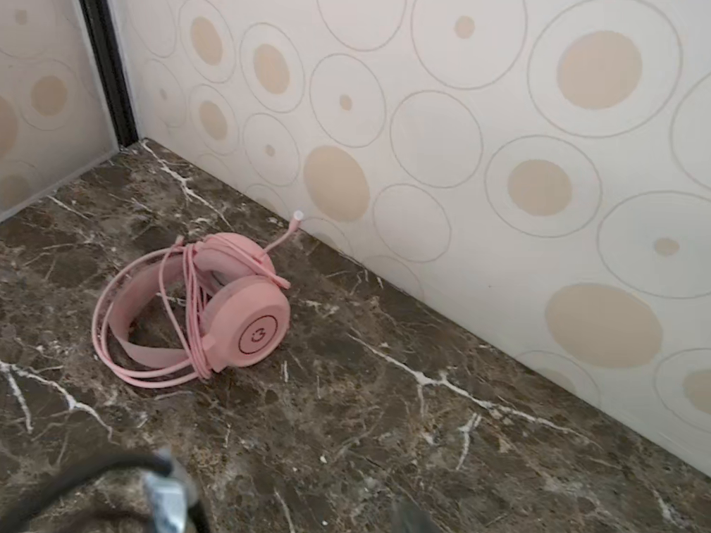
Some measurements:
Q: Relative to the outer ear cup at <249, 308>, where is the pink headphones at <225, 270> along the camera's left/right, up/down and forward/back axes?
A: Left by 30 mm, then up by 37 mm, then forward by 46 mm
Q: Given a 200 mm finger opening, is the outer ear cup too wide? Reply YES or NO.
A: NO
